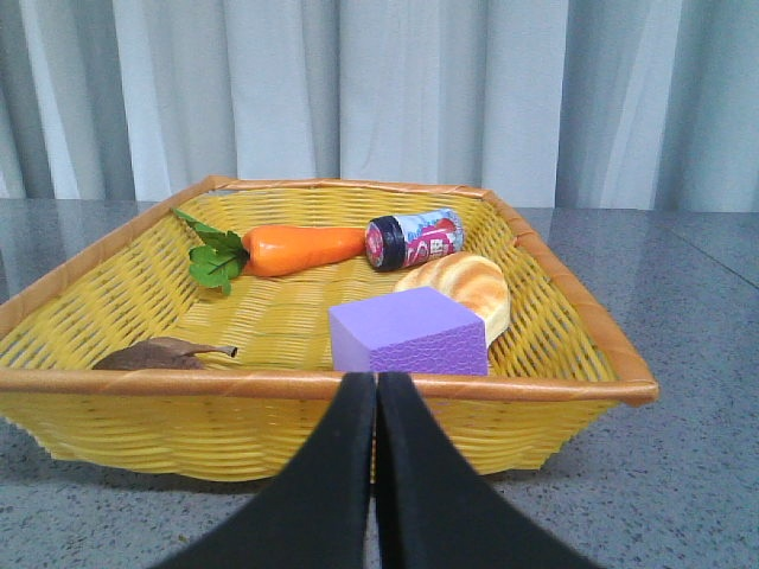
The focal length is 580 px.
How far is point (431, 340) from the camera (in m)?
0.26
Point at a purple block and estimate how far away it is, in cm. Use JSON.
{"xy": [412, 331], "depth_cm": 26.0}
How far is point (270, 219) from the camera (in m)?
0.56
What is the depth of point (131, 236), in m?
0.39
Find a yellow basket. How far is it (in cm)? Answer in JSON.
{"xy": [233, 420], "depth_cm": 22.5}
